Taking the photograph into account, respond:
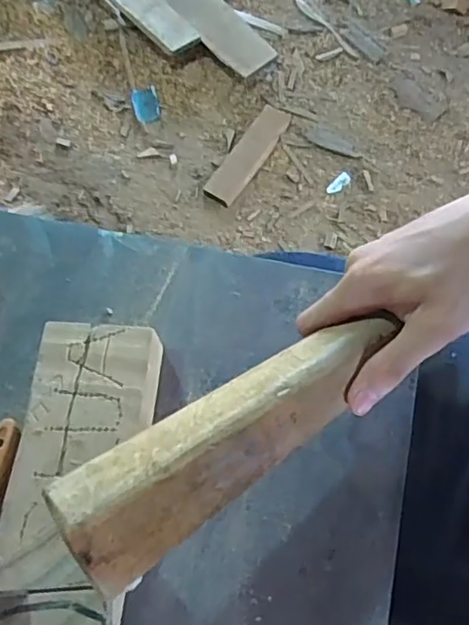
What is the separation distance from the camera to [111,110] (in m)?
1.522

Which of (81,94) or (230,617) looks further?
(81,94)

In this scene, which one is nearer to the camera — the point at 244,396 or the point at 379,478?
the point at 244,396

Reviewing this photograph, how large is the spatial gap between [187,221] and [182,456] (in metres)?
1.118

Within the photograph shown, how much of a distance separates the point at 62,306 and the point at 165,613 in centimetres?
21.8

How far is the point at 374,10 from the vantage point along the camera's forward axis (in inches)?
62.14

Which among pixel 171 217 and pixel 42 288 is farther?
pixel 171 217

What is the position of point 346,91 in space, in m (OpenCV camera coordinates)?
(0.296, -0.579, 1.481)

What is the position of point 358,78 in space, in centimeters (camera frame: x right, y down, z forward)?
(32.9, -62.0, 149.3)

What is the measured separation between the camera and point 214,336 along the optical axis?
42.0cm

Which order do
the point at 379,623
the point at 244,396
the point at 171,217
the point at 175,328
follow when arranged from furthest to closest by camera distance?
the point at 171,217 → the point at 175,328 → the point at 379,623 → the point at 244,396

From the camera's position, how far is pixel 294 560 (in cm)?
35.7

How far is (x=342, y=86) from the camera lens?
1.486m

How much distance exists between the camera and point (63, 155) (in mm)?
1462

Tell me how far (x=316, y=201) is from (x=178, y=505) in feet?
3.802

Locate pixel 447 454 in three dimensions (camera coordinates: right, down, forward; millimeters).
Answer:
(168, 113, 440)

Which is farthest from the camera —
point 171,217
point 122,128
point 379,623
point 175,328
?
point 122,128

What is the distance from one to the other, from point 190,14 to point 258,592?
154.0cm

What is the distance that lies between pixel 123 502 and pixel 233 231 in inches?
43.69

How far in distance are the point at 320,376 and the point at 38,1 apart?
5.496 ft

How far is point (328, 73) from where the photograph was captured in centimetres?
150.5

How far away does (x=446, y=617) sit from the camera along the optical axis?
406 mm

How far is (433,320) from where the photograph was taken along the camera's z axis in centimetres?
30.1
